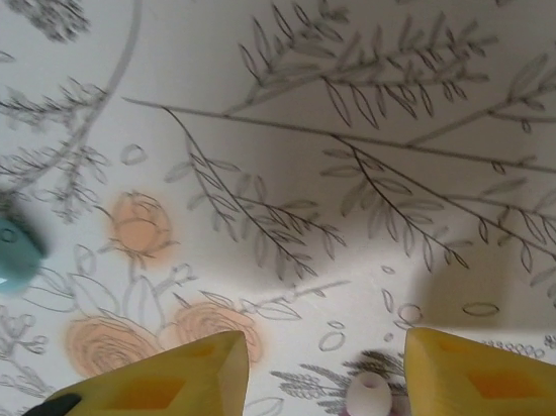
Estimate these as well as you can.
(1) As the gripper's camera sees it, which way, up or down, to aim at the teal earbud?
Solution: Up.
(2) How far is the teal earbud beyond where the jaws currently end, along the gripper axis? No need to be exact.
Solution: ~2 centimetres.
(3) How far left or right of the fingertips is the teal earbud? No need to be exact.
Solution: Left by 8 centimetres.
